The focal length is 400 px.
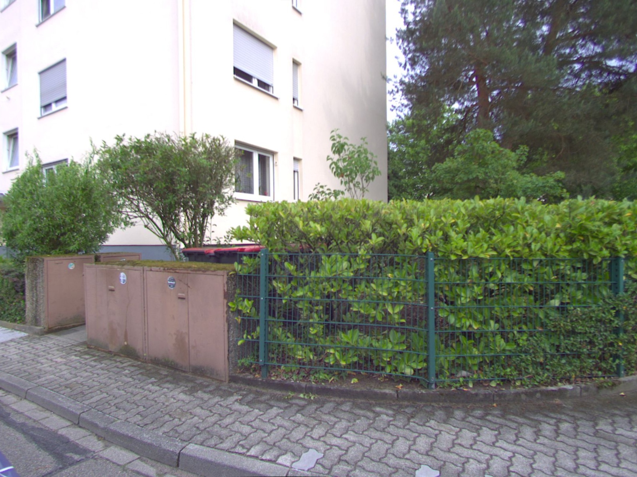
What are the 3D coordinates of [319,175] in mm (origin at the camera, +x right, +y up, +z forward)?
(25, 1939, 12536)

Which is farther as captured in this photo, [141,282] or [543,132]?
[543,132]

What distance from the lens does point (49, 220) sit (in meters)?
6.28

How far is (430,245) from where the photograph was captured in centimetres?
344

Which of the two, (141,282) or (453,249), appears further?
(141,282)

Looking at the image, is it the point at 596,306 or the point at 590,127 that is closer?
the point at 596,306

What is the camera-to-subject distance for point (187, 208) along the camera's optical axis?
16.5ft

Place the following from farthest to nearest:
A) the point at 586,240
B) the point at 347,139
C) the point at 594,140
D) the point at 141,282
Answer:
the point at 594,140 > the point at 347,139 > the point at 141,282 > the point at 586,240

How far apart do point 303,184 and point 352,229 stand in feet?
27.0

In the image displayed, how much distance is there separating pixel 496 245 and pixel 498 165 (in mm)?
5535

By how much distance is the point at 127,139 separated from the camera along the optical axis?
450cm

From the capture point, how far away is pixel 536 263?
3575 millimetres

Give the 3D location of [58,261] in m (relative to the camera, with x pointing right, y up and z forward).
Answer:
(-3.98, -0.35, 5.79)

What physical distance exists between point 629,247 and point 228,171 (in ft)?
13.6

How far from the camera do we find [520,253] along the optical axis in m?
3.59

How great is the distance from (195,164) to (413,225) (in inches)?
104

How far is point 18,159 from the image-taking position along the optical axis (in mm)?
12332

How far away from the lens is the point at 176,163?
15.5 ft

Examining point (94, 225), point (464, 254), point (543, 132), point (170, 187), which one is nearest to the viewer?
point (464, 254)

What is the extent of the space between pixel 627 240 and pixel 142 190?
5.04 meters

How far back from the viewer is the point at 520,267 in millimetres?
3561

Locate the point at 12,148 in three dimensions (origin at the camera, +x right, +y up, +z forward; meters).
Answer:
(-10.80, 3.10, 13.22)

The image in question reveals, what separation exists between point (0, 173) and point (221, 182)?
12450 millimetres
